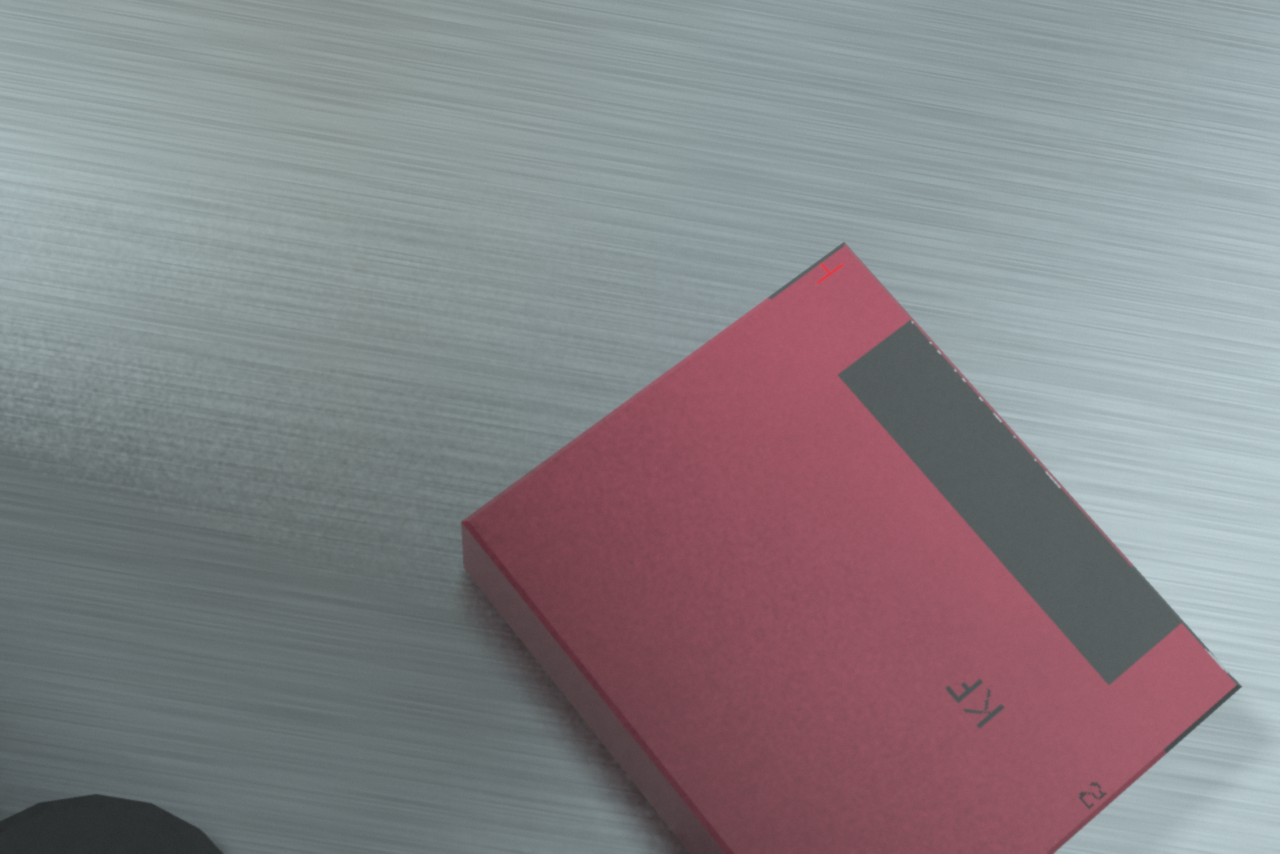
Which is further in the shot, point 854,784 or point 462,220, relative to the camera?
point 462,220

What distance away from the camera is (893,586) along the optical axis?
0.265 meters

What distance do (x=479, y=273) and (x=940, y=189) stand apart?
0.081 meters

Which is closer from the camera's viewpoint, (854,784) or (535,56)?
(854,784)

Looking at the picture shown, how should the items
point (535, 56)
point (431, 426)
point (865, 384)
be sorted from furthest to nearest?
point (535, 56) → point (431, 426) → point (865, 384)

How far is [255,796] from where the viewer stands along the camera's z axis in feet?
0.899

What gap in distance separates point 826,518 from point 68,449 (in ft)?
0.392

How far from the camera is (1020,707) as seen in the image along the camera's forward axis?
0.260 meters

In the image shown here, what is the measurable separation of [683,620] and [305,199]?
0.101m

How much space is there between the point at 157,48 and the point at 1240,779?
21.4 centimetres

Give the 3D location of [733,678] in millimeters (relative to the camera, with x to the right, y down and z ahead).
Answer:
(13, 35, 258)

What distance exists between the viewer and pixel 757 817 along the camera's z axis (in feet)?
0.827

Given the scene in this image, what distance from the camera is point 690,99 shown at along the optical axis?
31.9cm

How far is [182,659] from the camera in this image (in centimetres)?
28.0

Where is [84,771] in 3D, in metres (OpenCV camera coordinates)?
(-0.082, 0.051, 0.273)

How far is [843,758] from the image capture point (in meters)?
0.256

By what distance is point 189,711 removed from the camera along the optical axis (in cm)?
27.7
